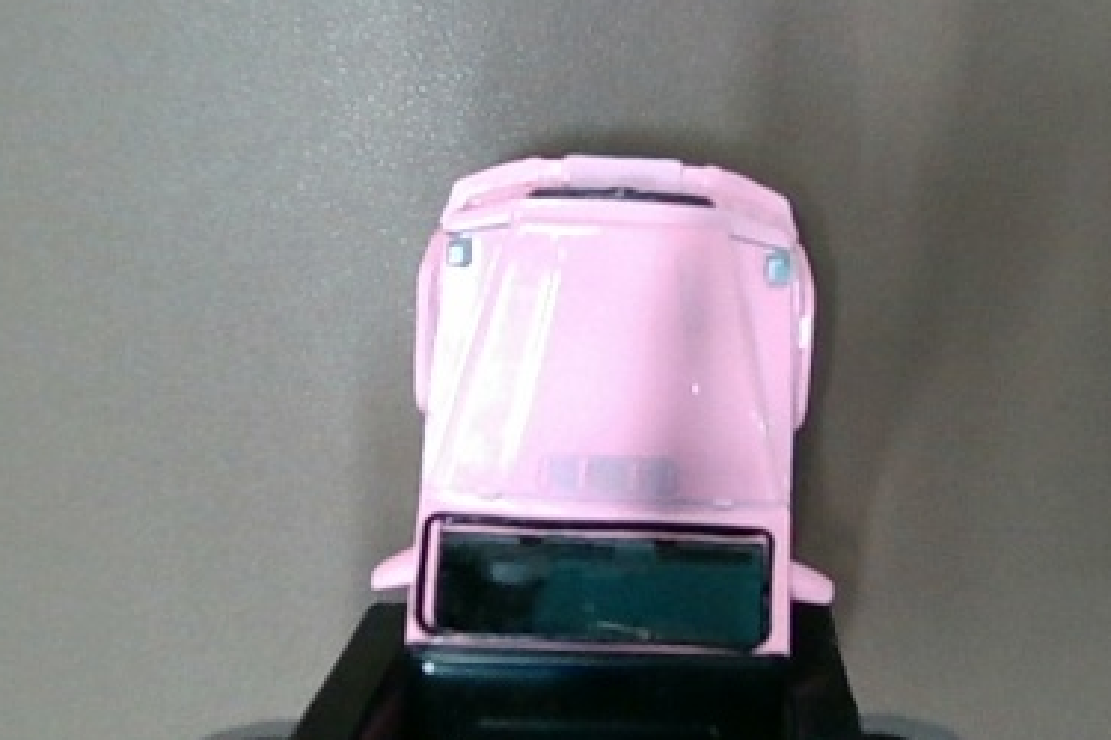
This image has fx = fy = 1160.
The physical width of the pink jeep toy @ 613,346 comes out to 5cm.
